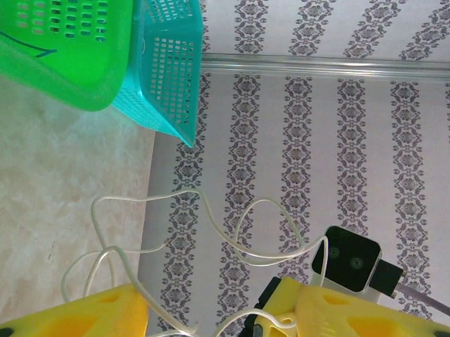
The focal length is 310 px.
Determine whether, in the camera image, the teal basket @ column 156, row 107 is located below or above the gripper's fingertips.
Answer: above
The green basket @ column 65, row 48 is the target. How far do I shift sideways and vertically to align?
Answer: 0.125 m to the left and 0.067 m up
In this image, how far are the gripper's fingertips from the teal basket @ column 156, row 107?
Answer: 0.278 m
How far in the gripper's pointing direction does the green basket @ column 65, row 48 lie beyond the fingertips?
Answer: 0.196 m
